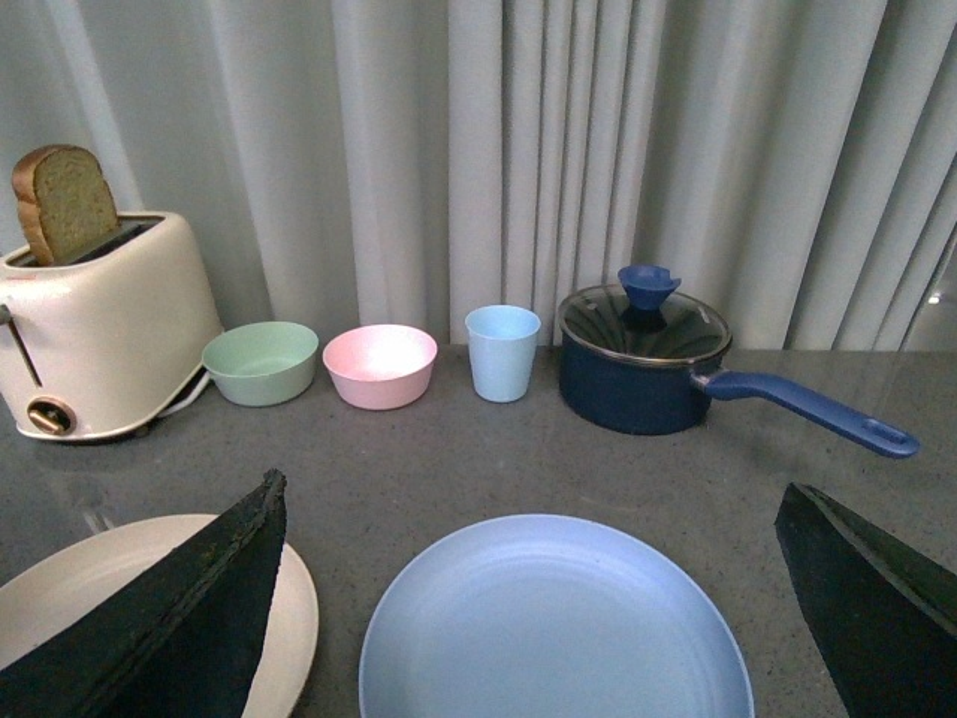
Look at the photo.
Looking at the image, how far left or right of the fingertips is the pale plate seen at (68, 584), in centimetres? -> Best guess: 28.3 cm to the left.
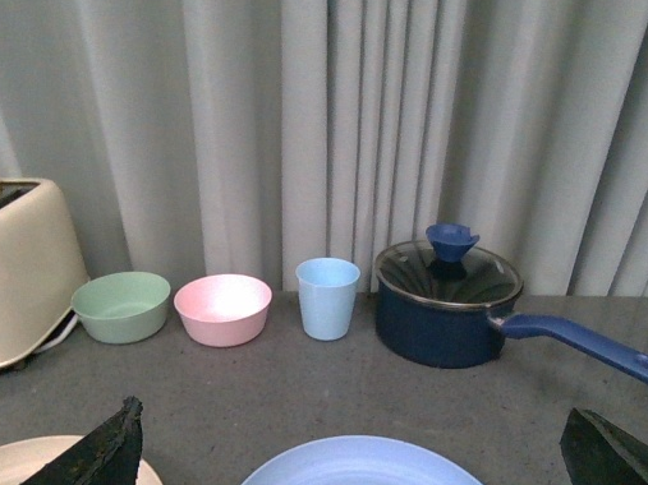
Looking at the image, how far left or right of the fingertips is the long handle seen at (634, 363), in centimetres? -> Best guess: 27.1 cm to the right.
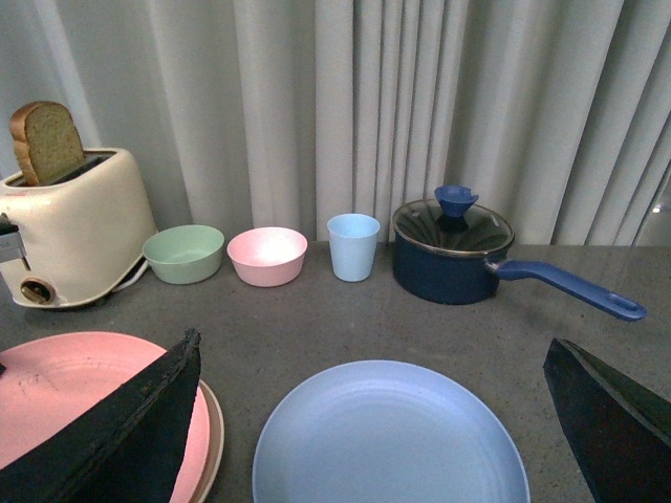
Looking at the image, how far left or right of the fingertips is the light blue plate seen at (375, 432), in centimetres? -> Best guess: 2.9 cm to the right.
